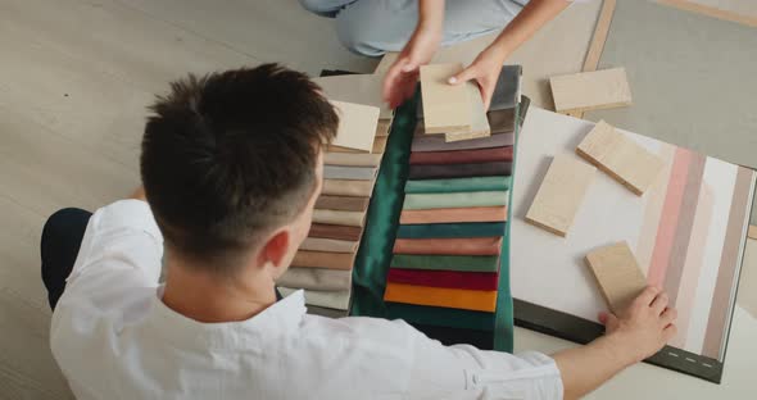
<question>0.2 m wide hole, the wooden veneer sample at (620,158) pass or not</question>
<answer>yes</answer>
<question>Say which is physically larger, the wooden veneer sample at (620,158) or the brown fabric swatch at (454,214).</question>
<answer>the brown fabric swatch</answer>
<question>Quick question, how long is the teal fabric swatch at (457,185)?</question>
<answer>0.20 m</answer>
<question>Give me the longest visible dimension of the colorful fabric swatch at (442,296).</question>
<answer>0.20 m</answer>
